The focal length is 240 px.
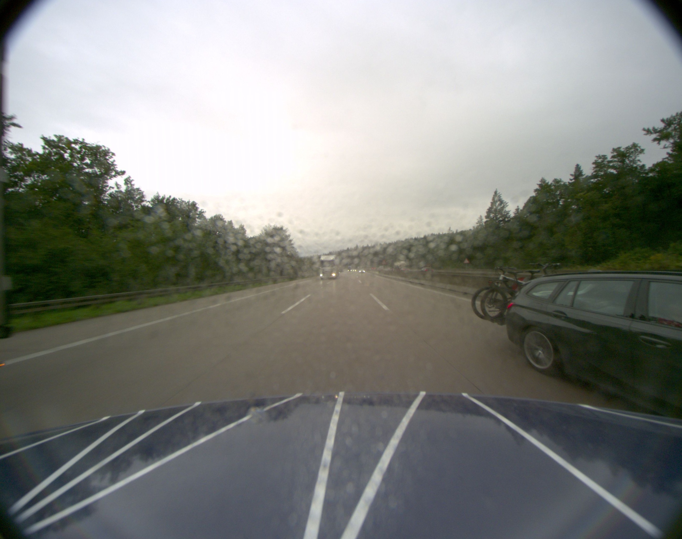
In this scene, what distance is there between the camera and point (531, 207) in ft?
253

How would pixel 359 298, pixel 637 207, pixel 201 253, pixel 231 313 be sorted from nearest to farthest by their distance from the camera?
pixel 231 313, pixel 359 298, pixel 201 253, pixel 637 207

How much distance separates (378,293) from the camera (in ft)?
51.3

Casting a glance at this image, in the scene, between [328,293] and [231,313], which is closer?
[231,313]

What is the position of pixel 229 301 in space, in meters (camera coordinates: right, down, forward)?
(-6.40, 1.67, 13.53)

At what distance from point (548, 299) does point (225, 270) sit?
2962 cm

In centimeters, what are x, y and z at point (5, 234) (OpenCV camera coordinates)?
(-337, -38, 239)

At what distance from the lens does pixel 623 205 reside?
5344 cm

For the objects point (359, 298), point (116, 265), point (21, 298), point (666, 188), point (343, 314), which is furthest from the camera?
point (666, 188)

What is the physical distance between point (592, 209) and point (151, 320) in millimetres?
70874

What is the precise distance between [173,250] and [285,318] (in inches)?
699

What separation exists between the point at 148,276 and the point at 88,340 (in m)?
11.6

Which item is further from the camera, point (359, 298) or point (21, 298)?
point (359, 298)

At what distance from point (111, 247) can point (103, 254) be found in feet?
1.85

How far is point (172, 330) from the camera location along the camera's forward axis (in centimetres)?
704

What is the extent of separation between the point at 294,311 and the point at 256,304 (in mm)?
3660

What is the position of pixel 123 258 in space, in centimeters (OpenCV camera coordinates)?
(-1484, -95, 1627)

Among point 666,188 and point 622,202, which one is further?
point 666,188

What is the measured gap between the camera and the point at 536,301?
4.55 metres

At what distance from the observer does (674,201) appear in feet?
193

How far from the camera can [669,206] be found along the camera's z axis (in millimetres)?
59000

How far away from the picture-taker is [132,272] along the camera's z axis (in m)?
14.4

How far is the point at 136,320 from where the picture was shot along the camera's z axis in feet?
28.4
